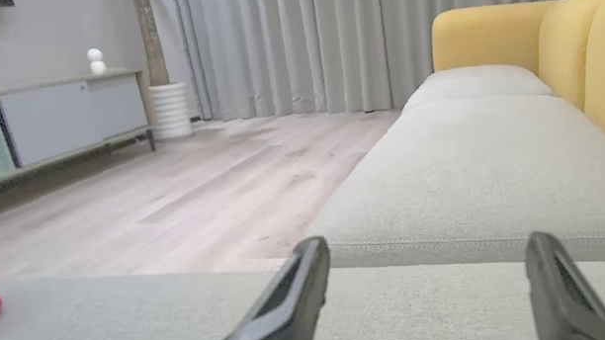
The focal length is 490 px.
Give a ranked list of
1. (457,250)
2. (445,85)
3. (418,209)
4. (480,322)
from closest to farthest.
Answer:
(480,322) < (457,250) < (418,209) < (445,85)

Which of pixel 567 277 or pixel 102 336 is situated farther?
pixel 102 336

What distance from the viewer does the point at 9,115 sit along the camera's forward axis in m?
2.406

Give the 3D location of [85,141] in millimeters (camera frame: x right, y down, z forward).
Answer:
(-1062, -132, 2772)

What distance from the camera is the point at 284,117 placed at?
402.4 centimetres

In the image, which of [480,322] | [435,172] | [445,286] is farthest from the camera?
[435,172]

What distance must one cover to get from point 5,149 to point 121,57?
1.375m

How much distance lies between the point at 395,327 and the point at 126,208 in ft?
6.521

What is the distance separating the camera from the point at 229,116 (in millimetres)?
4275

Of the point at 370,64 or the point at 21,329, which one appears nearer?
the point at 21,329

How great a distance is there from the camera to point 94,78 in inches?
112.92

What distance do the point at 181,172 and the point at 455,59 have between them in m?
1.587

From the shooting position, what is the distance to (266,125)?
3.732 m

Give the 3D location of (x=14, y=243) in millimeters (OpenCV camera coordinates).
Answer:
(-995, 267, 1955)

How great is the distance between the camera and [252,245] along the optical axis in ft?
5.138

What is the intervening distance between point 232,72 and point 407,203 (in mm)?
3625

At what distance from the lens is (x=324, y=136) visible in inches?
118.93

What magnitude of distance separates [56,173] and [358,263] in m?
2.804

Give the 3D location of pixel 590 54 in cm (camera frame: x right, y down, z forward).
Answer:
(85.0, -35.5, 133.4)

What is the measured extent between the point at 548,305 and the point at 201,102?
14.293 feet

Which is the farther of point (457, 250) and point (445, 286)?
point (457, 250)

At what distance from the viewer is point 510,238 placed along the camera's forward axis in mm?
563

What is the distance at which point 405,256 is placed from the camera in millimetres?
603
